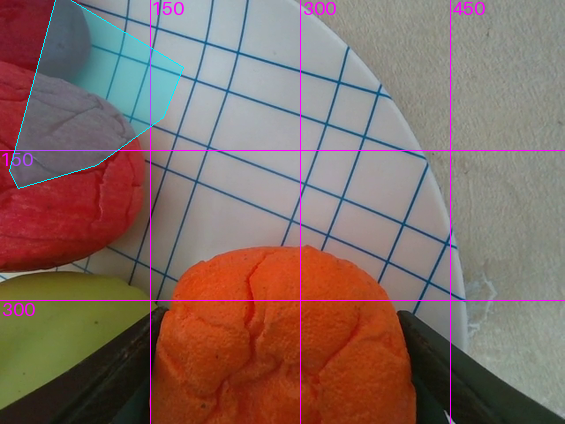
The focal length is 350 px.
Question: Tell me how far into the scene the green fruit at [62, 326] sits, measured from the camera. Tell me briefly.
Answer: The depth is 8.6 centimetres.

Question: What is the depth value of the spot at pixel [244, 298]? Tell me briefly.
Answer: Roughly 7.4 centimetres from the viewpoint.

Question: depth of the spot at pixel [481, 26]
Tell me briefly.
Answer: That's 10.0 centimetres.

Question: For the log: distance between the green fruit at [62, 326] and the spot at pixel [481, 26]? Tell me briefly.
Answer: Just about 14.0 centimetres.

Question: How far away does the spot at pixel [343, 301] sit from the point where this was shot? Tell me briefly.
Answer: Somewhere near 7.4 centimetres.

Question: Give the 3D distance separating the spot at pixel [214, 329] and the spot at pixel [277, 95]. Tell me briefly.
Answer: About 7.2 centimetres.

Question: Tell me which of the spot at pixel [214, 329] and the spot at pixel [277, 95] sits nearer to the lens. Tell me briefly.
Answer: The spot at pixel [214, 329] is nearer.

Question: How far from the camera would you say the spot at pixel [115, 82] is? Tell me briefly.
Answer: 12.4 centimetres or so.

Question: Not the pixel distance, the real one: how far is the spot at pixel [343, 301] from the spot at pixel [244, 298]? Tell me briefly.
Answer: It's about 2.1 centimetres.

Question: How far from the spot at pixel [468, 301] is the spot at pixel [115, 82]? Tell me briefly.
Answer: 13.9 centimetres or so.

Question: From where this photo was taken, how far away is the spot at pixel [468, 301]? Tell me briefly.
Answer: 10.5 centimetres, roughly.

